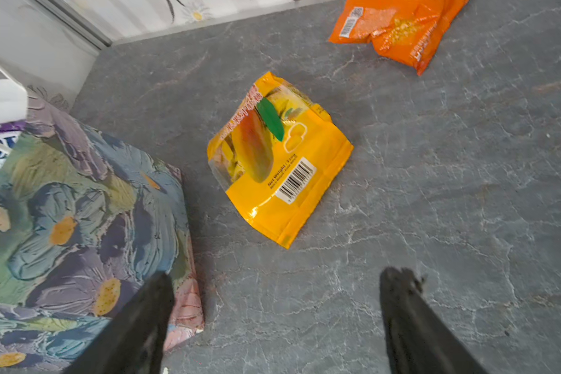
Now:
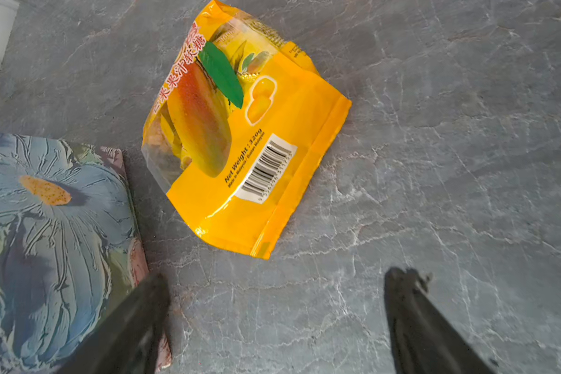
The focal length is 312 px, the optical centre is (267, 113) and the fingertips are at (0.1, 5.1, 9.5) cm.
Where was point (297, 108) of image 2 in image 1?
[319, 144]
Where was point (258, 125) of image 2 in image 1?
[292, 152]
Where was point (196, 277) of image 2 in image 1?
[230, 264]
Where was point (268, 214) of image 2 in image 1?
[292, 214]
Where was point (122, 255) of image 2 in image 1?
[183, 236]
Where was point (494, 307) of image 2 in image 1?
[436, 285]
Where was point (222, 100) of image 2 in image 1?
[269, 135]
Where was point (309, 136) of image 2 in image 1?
[325, 163]
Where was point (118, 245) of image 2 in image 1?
[182, 228]
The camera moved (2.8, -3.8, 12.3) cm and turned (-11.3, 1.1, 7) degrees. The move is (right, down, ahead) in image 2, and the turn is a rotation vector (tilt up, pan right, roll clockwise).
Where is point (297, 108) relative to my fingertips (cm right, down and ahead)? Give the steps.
Match in image 1: (319, 144)
Lens distortion: small, but non-square pixels can throw off triangulation
Depth by eye ≈ 20.1 cm
Right of the camera = (x - centre x) · depth / focal length = (297 - 267) · 20.1 / 312 = 1.9 cm
Down from the camera = (y - centre y) · depth / focal length = (108 - 113) · 20.1 / 312 = -0.3 cm
From the fingertips = (right, down, depth) - fingertips = (1.9, -0.3, 20.1) - (0.1, 5.1, 9.5) = (1.8, -5.4, 10.6) cm
If I closed now, would that point be between the fingertips? no
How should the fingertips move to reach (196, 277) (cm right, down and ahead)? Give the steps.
Match in image 1: (230, 264)
Lens distortion: small
Corrected for the turn = (230, 264) rotated by (11.3, -1.1, -7) degrees = (241, 198)
Parallax in y = 198 - 277 = -79 px
Pixels from centre = 198 - 113 = 85 px
Depth = (focal length · move down - pixels from centre · move ahead) / parallax = (312 · (-3.8) - 85 · 12.3) / (-79) = (-1185.6 - 1045.5) / (-79) = -2231.1 / (-79) = 28.2 cm
Right of the camera ≈ -6.5 cm
Down from the camera ≈ 13.8 cm
From the fingertips = (right, down, depth) - fingertips = (-6.5, 13.8, 28.2) - (0.1, 5.1, 9.5) = (-6.6, 8.7, 18.7) cm
If I closed now, would that point be between the fingertips? no
